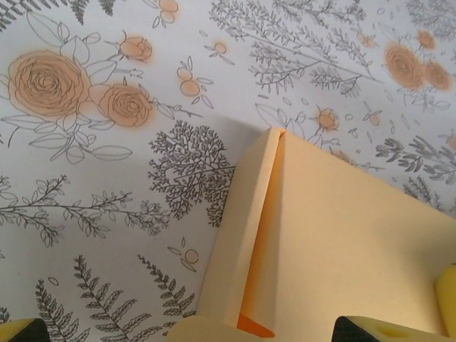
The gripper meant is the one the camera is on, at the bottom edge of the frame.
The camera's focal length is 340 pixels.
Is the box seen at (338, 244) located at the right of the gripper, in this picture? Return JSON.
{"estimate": true}

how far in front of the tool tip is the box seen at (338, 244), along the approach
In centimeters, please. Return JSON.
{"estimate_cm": 6.2}

